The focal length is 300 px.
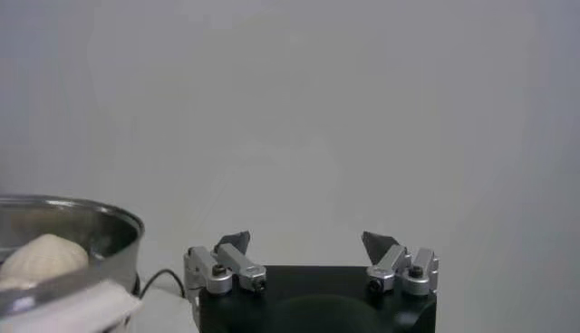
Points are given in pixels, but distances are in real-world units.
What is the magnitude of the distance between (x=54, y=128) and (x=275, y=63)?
0.600 metres

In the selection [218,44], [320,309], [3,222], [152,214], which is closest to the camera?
[320,309]

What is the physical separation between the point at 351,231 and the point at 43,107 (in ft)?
2.657

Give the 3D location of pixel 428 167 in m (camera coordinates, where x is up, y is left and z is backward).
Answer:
(0.003, -0.202, -0.450)

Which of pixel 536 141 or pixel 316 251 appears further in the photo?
pixel 316 251

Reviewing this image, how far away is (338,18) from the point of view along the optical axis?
499 millimetres

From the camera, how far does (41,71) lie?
0.751 metres

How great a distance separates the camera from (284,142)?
53.6 centimetres

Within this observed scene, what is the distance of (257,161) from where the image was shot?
1.821 feet

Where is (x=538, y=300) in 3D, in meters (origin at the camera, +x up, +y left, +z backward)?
(-0.179, -0.335, -0.407)

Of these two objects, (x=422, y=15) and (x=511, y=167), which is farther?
(x=422, y=15)

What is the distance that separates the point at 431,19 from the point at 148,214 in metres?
0.644

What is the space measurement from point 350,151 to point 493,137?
0.664 ft

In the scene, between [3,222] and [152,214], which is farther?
[152,214]

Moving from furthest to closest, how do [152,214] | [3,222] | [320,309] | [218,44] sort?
[152,214]
[218,44]
[3,222]
[320,309]

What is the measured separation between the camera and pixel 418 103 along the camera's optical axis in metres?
0.452

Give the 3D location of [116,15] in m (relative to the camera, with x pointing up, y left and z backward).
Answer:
(0.344, 0.395, -0.665)

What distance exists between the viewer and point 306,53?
0.519 metres

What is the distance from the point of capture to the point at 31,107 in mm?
766

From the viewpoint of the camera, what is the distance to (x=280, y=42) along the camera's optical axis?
0.536 meters

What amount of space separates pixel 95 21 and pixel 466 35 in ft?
2.510

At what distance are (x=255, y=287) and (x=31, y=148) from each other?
0.914m

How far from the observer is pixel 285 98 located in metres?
0.534
